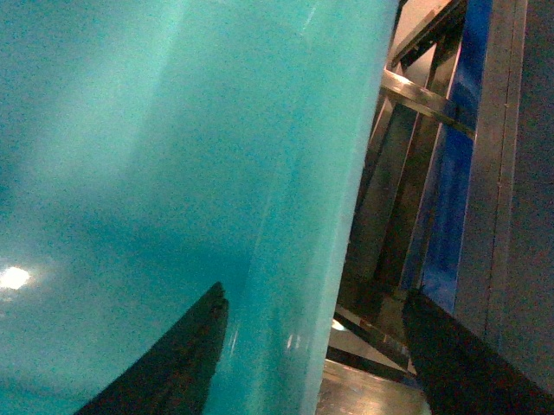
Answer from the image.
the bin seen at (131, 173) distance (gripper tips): 4 inches
